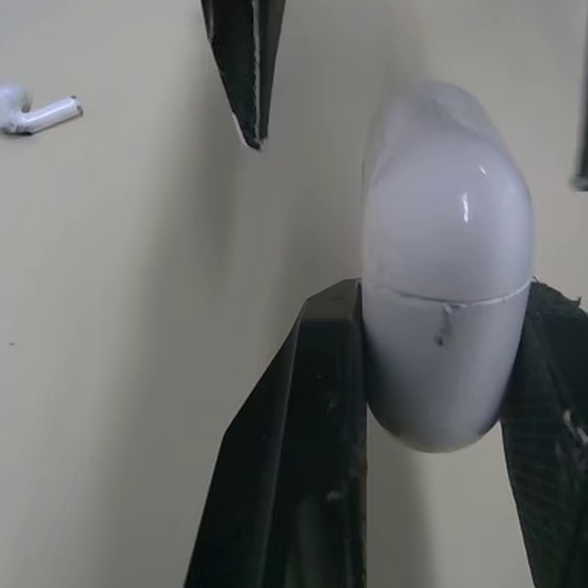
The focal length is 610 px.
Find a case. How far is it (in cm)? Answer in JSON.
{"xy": [444, 260], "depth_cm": 6.4}
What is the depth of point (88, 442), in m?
0.14
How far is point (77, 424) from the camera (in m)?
0.15
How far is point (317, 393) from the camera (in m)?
0.06
